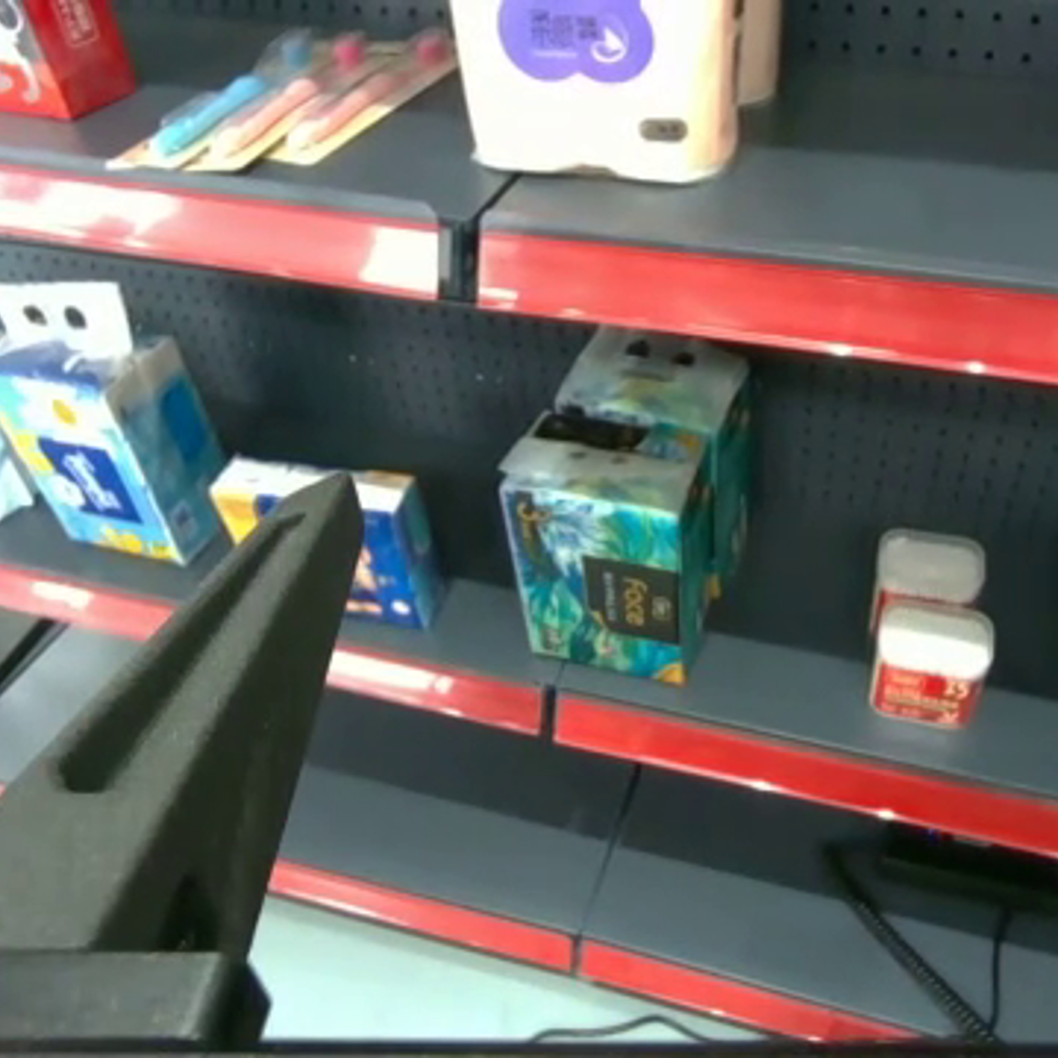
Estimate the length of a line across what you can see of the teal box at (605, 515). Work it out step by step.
Physical span: about 19.3 cm
Edge pixels: (605, 421), (605, 665)
Span in pixels = 665 - 421 = 244 px
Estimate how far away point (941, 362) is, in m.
0.466
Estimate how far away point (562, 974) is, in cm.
97.3
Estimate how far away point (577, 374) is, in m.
0.749
